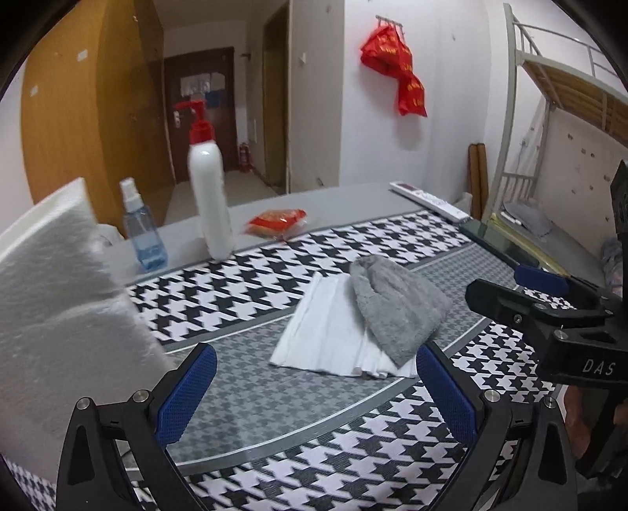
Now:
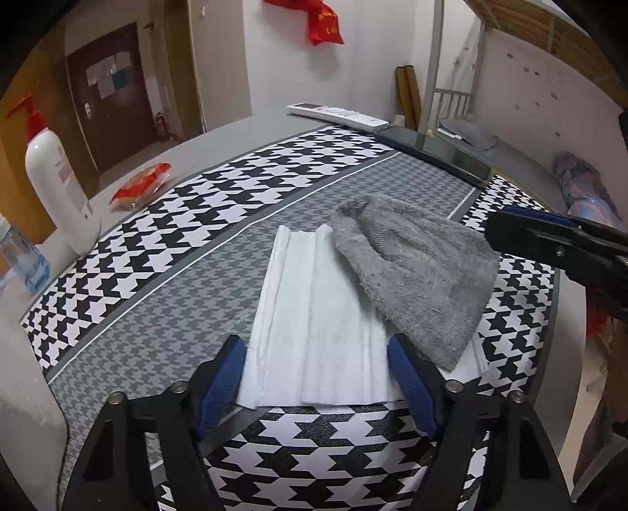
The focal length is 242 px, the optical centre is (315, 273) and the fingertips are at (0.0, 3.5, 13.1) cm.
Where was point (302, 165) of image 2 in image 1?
[409, 244]
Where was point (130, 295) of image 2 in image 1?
[283, 308]
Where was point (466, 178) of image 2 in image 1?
[515, 267]
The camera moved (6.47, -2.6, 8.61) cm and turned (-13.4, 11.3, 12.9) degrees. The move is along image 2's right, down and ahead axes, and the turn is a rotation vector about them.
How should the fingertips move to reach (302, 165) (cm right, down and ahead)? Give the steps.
Match in image 1: (409, 244)
Lens distortion: too large to triangulate
Estimated depth: about 24.3 cm
Right of the camera: about -1.4 cm
Down from the camera: about -11.7 cm
From the fingertips = (right, down, depth) - fingertips = (-1.4, -11.7, 24.3) - (0.0, 3.5, 13.1) = (-1.4, -15.2, 11.2) cm
Between the fingers? no
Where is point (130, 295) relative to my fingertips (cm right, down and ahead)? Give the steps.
Match in image 1: (283, 308)
Lens distortion: too large to triangulate
Estimated depth: about 14.3 cm
Right of the camera: about -14.0 cm
Down from the camera: about 1.7 cm
From the fingertips = (right, down, depth) - fingertips = (-14.0, 1.7, 14.3) - (0.0, 3.5, 13.1) = (-14.0, -1.8, 1.2) cm
Between the fingers? no
